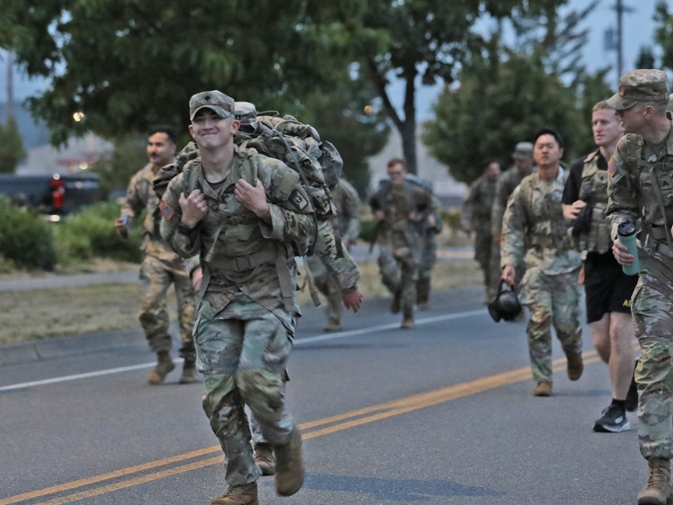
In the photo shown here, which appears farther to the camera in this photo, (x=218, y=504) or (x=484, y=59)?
(x=484, y=59)

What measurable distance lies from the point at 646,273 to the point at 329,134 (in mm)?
54262

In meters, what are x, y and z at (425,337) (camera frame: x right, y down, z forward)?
(0.87, 0.83, 14.95)

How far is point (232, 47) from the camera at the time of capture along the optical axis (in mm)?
17320

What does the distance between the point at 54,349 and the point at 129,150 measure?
1493 inches

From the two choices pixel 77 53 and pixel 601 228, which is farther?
pixel 77 53

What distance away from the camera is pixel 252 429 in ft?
25.7

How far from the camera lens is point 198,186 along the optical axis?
21.9ft

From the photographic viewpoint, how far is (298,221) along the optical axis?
6.67 m

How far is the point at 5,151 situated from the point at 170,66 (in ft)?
137

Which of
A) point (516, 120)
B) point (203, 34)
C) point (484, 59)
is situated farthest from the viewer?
point (516, 120)

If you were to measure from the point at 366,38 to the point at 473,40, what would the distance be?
21.6ft

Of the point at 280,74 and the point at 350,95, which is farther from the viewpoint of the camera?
the point at 350,95

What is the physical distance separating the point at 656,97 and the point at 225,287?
2067mm

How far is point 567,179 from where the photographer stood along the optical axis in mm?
9697

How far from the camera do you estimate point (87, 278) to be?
21717mm

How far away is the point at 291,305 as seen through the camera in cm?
682

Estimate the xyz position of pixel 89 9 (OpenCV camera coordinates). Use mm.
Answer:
(-2653, -2609, 16481)

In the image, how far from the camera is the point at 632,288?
8.97 metres

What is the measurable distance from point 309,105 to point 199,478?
12796 mm

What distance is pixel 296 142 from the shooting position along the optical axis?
7702 mm

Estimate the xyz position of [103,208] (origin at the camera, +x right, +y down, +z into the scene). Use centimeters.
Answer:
(-417, -80, 2747)

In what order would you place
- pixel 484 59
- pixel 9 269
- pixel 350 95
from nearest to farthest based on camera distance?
1. pixel 9 269
2. pixel 484 59
3. pixel 350 95
